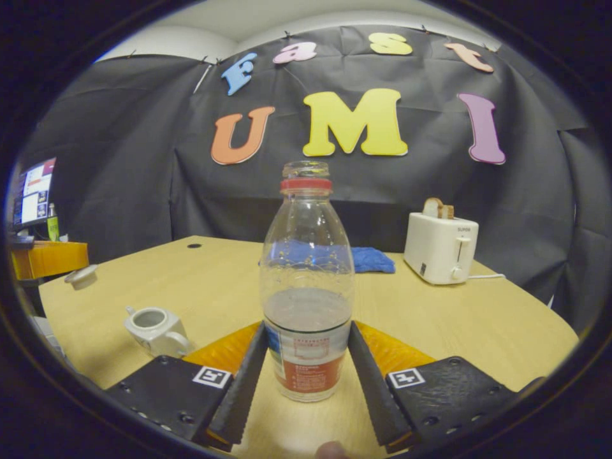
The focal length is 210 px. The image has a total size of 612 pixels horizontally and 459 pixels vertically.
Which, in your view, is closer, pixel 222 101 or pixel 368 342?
pixel 368 342

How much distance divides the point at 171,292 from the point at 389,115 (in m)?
0.757

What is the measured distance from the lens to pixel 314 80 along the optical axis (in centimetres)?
57.2

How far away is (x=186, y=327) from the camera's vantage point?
22.1cm

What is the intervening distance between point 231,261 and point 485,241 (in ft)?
2.465

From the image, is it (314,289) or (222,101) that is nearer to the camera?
(314,289)

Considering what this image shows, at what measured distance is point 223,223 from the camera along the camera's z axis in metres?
0.759

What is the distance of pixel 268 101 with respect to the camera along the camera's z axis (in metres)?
0.646

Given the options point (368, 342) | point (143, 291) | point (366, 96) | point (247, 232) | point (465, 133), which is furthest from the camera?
point (247, 232)

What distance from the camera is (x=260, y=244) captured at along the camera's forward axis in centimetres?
69.6

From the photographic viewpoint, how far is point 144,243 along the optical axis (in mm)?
706

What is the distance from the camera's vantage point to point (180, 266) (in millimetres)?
452

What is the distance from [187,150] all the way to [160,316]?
94.7 centimetres

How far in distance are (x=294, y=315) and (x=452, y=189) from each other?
1.911ft

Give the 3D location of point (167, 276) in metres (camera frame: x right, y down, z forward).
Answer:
(-0.316, 0.120, 0.378)

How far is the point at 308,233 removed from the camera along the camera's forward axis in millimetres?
104

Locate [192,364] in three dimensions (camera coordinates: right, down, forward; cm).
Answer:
(-5.2, 6.9, 6.2)
